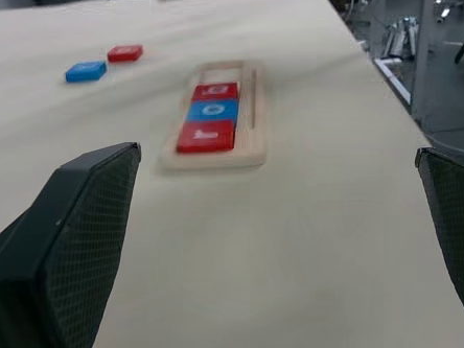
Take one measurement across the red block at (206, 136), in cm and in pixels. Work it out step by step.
Actual size ≈ 3.2 cm
Endpoints: (179, 138), (234, 135)
Apparent size = √((234 − 179)² + (138 − 135)²) = 55 px
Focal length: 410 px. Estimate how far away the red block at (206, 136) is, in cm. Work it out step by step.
Distance = focal length × actual size ÷ apparent size = 410 × 3.2 ÷ 55 = 23.9 cm
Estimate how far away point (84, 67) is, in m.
0.38
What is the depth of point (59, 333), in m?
0.06
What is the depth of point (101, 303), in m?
0.08
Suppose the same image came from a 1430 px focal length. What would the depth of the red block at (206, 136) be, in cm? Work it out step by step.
Distance = focal length × actual size ÷ apparent size = 1430 × 3.2 ÷ 55 = 83.2 cm
